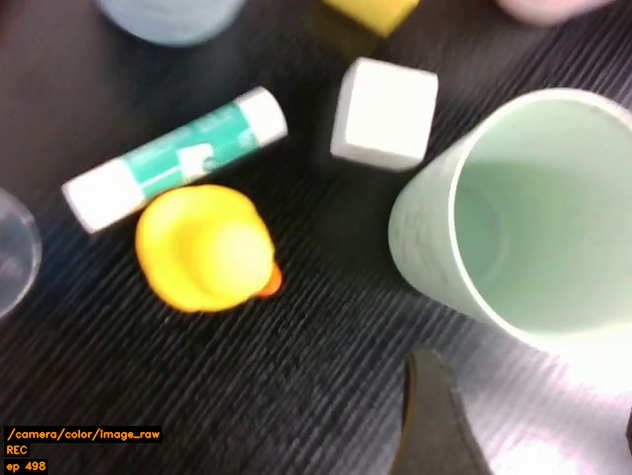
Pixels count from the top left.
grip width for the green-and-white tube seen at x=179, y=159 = 2.0 centimetres
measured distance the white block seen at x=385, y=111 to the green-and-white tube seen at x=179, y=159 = 8.0 centimetres
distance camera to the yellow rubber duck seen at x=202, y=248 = 20.4 centimetres
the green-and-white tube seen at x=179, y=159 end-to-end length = 8.6 centimetres
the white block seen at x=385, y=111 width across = 3.7 centimetres
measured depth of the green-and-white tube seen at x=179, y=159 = 22.6 centimetres
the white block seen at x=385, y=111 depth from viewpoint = 23.0 centimetres
